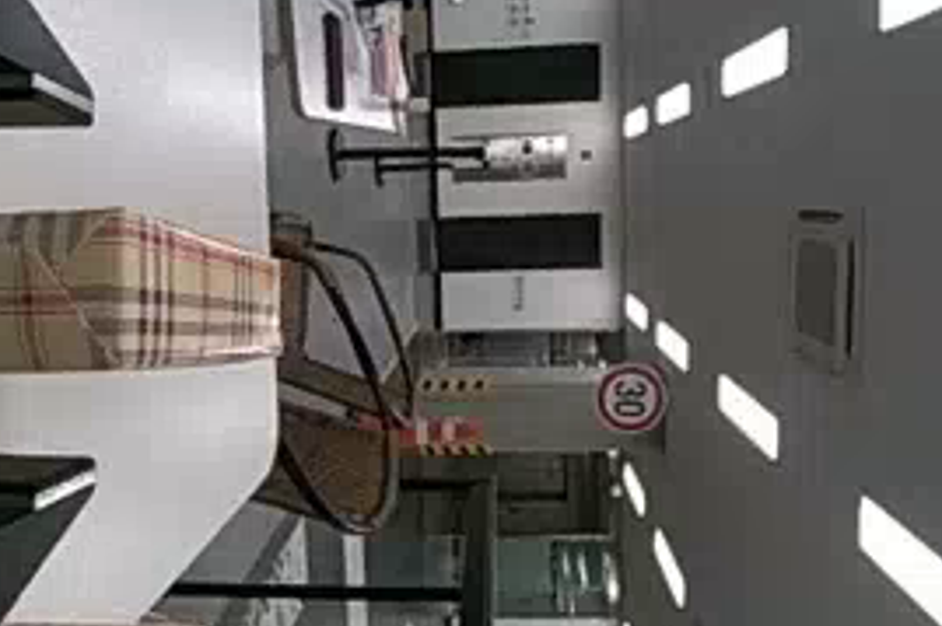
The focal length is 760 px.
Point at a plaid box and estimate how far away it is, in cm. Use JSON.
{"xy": [68, 292], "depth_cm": 13.4}
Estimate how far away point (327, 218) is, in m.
4.925
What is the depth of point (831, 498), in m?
4.012
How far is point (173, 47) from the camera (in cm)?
44.7
